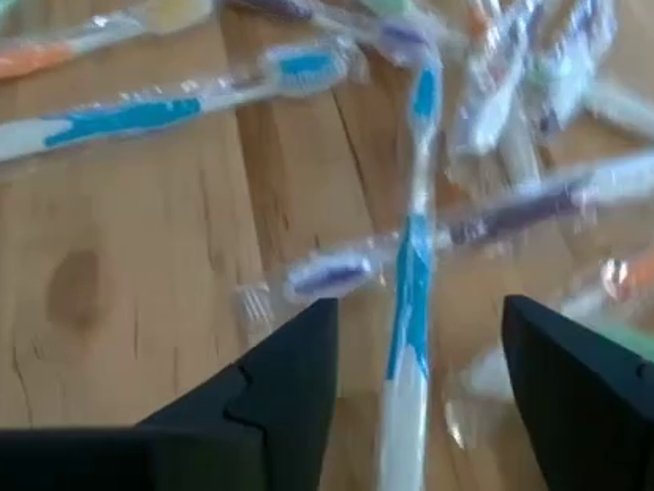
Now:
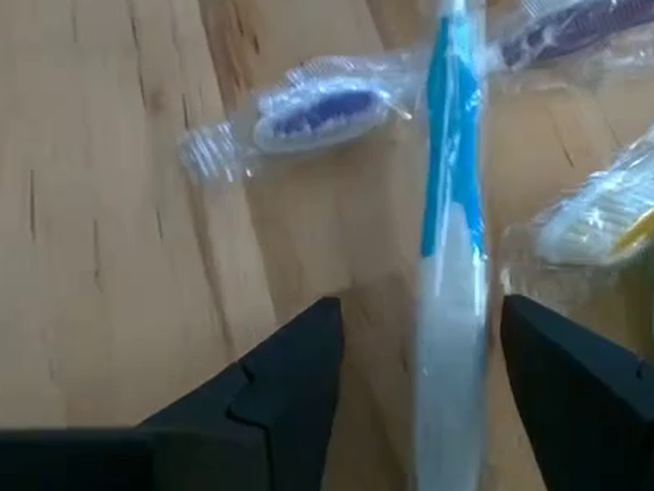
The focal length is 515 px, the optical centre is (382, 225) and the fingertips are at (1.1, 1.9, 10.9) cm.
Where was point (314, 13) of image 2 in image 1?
[327, 205]
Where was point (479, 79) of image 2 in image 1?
[431, 257]
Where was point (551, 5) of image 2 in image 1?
[487, 206]
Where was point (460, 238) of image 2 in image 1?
[411, 370]
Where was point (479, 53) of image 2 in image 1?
[431, 239]
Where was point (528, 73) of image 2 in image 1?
[467, 252]
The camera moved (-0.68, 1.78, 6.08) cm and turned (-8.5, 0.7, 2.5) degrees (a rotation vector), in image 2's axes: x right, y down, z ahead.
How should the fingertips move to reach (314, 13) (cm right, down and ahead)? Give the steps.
In image 1: (327, 205)
Lens distortion: small
Corrected for the turn = (327, 205) rotated by (8.5, -0.7, -2.5) degrees = (317, 130)
Shift in y = 130 - 13 = 117 px
Pixels from centre = 130 - 225 = -95 px
Depth = (focal length * move down - pixels from centre * move ahead) / shift = (515 * 1.78 - (-95) * 6.08) / 117 = (916.7 - (-577.6)) / 117 = 1494.3 / 117 = 12.8 cm
Right of the camera = (x - centre x) * depth / focal length = (314 - 382) * 12.8 / 515 = -1.7 cm
Down from the camera = (y - centre y) * depth / focal length = (13 - 225) * 12.8 / 515 = -5.3 cm
Offset = (right, down, depth) - fingertips = (-1.7, -5.3, 12.8) - (1.1, 1.9, 10.9) = (-2.8, -7.2, 1.9) cm
If I closed now, would that point be between the fingertips? no
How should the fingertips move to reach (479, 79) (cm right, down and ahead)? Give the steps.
In image 1: (431, 257)
Lens distortion: small
Corrected for the turn = (431, 257) rotated by (8.5, -0.7, -2.5) degrees = (424, 178)
Shift in y = 178 - 79 = 99 px
Pixels from centre = 178 - 225 = -47 px
Depth = (focal length * move down - pixels from centre * move ahead) / shift = (515 * 1.78 - (-47) * 6.08) / 99 = (916.7 - (-285.76)) / 99 = 1202.46 / 99 = 12.1 cm
Right of the camera = (x - centre x) * depth / focal length = (479 - 382) * 12.1 / 515 = 2.3 cm
Down from the camera = (y - centre y) * depth / focal length = (79 - 225) * 12.1 / 515 = -3.4 cm
Offset = (right, down, depth) - fingertips = (2.3, -3.4, 12.1) - (1.1, 1.9, 10.9) = (1.2, -5.3, 1.2) cm
If I closed now, would that point be between the fingertips? no
